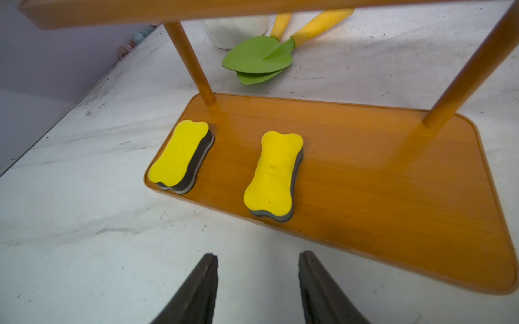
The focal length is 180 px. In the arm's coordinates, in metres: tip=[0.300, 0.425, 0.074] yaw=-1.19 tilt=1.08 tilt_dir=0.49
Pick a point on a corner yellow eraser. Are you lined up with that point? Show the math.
Corner yellow eraser: at (180, 155)
Where the gripper would land if lowered straight down: (271, 272)
Error right in the picture ~ -0.081 m
Error up in the picture ~ 0.090 m
Picture right, in the arm's axes = (cos(yaw), sin(yaw)) = (cos(-1.19), sin(-1.19)) = (0.372, -0.928)
Picture up, in the arm's axes = (-sin(yaw), cos(yaw)) = (0.928, 0.372)
Move = error right * picture right + error up * picture up = -0.081 * (0.372, -0.928) + 0.090 * (0.928, 0.372) = (0.053, 0.109) m
Target = tip + move = (0.300, 0.425) + (0.053, 0.109) = (0.353, 0.534) m
Distance to move = sqrt(0.053**2 + 0.109**2) = 0.121 m
Lined up (within 0.02 m)? 0.121 >= 0.02, so no
